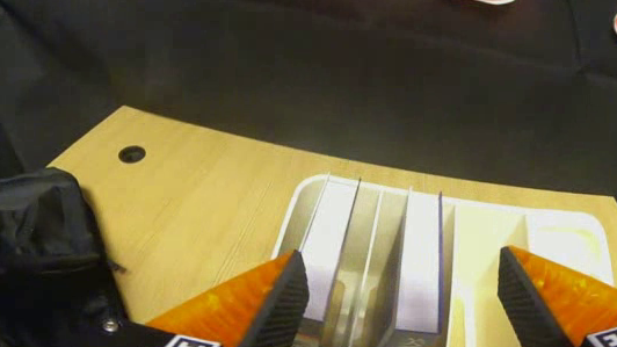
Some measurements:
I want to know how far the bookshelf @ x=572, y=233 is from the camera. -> 13.1 in
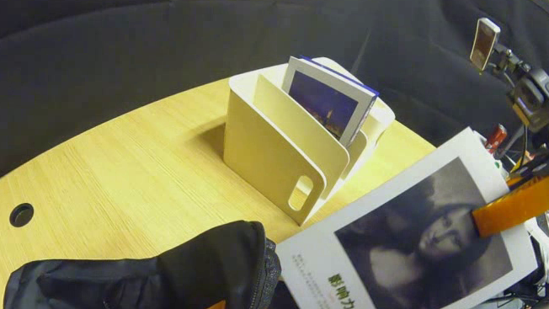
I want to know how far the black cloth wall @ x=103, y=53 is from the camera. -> 16.6 in
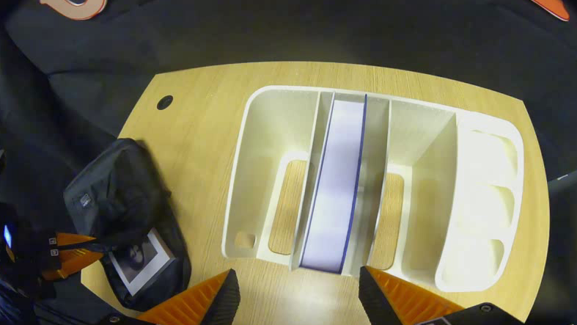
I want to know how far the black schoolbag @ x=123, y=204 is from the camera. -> 15.0 in
